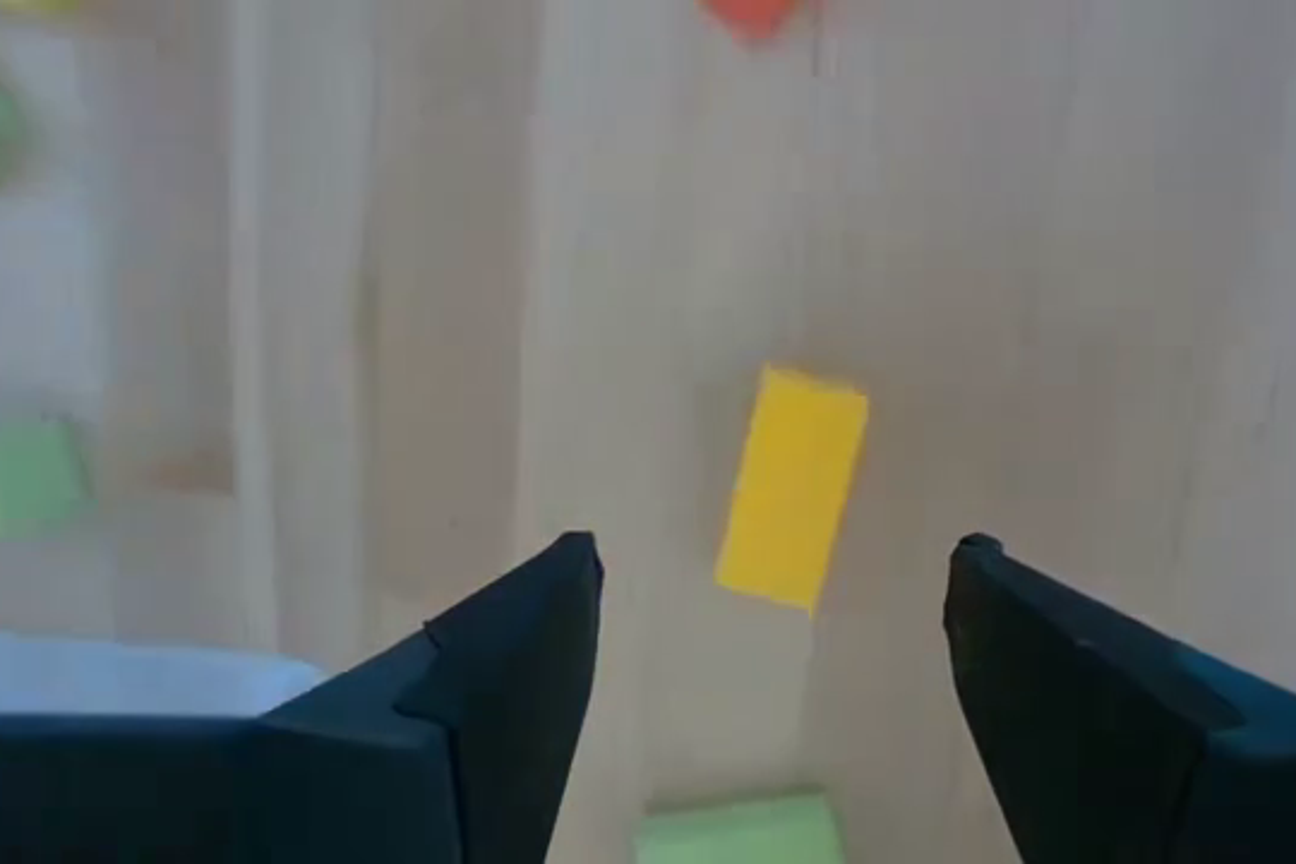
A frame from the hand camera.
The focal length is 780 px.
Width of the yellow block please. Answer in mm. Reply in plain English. Close to 29 mm.
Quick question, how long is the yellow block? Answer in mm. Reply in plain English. It's about 60 mm long.
